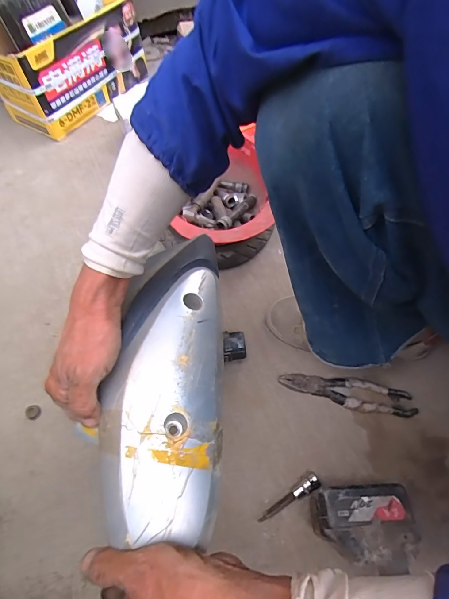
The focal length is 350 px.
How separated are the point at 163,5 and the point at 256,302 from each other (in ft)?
3.99

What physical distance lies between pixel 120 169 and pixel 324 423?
0.46 meters

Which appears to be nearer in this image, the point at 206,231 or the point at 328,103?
the point at 328,103

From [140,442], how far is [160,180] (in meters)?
0.23

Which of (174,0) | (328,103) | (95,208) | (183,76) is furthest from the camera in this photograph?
(174,0)

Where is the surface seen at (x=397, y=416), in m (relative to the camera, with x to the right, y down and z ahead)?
(0.267, 0.181, 0.529)

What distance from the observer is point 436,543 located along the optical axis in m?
0.45

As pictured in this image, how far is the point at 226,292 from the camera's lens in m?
0.65

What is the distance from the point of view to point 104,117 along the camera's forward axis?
3.458ft

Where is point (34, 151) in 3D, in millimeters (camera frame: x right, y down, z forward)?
(-512, -399, 942)

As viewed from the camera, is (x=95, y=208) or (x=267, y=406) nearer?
(x=267, y=406)

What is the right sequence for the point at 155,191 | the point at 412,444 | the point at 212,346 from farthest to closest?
1. the point at 412,444
2. the point at 212,346
3. the point at 155,191

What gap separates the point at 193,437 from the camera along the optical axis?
323 mm

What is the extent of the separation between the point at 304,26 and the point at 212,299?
0.28 metres

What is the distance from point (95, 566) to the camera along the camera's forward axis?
0.893 feet

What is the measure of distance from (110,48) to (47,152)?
0.34m

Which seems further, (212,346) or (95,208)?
(95,208)

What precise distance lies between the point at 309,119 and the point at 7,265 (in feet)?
2.41

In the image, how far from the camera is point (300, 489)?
1.554 feet

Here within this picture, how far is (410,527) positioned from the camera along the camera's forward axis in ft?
1.31

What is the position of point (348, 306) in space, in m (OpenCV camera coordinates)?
(0.154, 0.008, 0.424)

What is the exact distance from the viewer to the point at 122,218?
310mm

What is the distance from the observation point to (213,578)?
242mm
